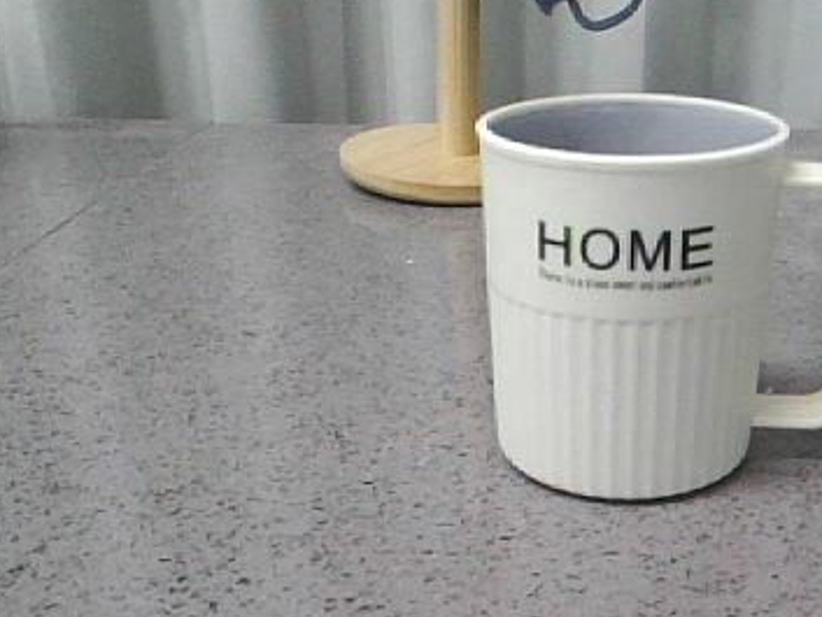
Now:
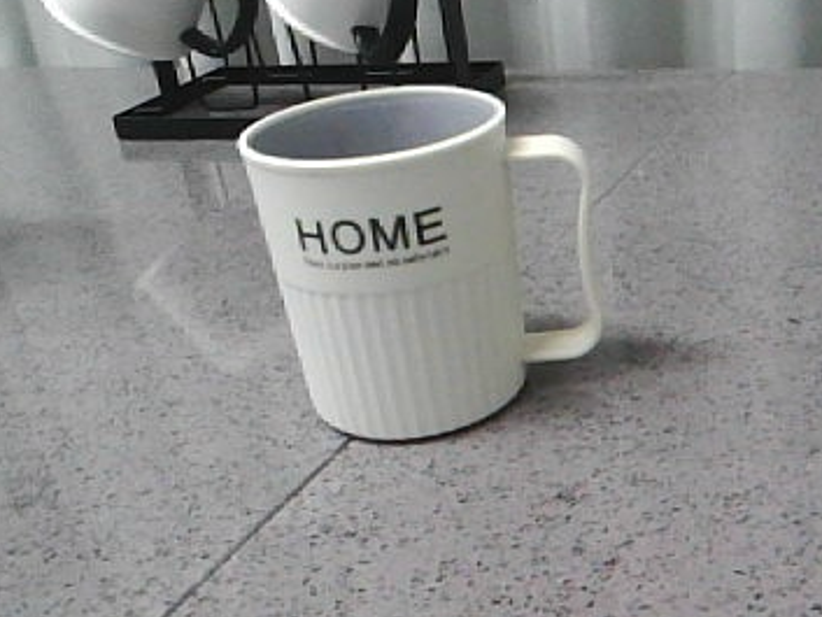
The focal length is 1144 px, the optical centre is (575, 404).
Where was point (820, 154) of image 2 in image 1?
[292, 194]
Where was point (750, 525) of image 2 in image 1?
[182, 515]
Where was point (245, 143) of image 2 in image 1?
out of view
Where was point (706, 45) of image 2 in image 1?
[183, 99]
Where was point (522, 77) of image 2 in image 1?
out of view
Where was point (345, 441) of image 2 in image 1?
out of view
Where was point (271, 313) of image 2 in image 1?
out of view
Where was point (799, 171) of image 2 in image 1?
[270, 208]
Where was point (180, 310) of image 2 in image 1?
out of view
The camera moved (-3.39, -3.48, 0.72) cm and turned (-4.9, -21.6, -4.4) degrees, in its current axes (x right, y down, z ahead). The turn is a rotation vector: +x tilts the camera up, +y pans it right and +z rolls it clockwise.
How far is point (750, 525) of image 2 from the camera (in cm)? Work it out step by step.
In image 1: (182, 515)
Lens distortion: small
With the camera's turn undone = (182, 515) rotated by (4.9, 21.6, 4.4) degrees = (625, 400)
Parallax in x = 625 - 750 = -125 px
Pixels from centre = 625 - 575 = 50 px
Depth = (focal length * move right - pixels from centre * move ahead) / parallax = (1144 * (-3.39) - 50 * 0.72) / (-125) = (-3878.16 - 36) / (-125) = -3914.16 / (-125) = 31.3 cm
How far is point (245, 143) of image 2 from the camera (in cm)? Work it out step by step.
In image 1: out of view, so can't triangulate
Depth by eye: about 34.5 cm
